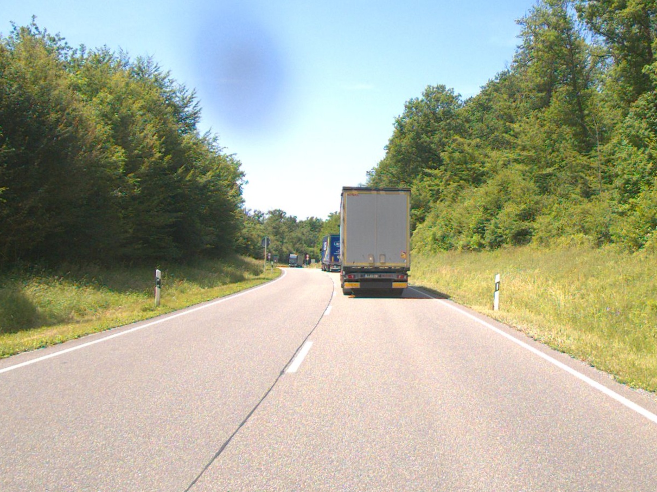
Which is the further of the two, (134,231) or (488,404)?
(134,231)

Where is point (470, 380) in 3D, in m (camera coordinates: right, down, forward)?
(1.78, 1.60, 10.86)

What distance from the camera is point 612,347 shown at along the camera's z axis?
15.2 metres

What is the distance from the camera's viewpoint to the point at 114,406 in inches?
357

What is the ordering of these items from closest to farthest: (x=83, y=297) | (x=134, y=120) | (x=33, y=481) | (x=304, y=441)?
(x=33, y=481) < (x=304, y=441) < (x=83, y=297) < (x=134, y=120)

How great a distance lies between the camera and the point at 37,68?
101 feet

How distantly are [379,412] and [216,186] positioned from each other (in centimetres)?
6887

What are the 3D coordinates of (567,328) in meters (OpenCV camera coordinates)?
(5.32, 1.75, 19.18)

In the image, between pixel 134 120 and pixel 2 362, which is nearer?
pixel 2 362

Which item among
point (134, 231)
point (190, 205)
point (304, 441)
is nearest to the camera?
point (304, 441)

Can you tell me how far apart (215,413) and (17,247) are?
91.0 feet

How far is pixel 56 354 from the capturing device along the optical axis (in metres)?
14.2

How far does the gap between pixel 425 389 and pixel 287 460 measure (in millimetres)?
3873

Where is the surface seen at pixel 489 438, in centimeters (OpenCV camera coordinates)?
(137, 157, 739)

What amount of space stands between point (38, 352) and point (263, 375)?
4.85 metres

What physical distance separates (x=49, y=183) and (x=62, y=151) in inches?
48.5

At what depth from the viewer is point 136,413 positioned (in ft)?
28.5

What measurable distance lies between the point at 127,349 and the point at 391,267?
59.6 feet

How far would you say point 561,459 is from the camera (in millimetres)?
6529

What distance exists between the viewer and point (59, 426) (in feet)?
26.2

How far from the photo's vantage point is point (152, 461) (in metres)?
6.67

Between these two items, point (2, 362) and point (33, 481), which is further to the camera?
point (2, 362)

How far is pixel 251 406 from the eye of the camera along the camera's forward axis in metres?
8.97
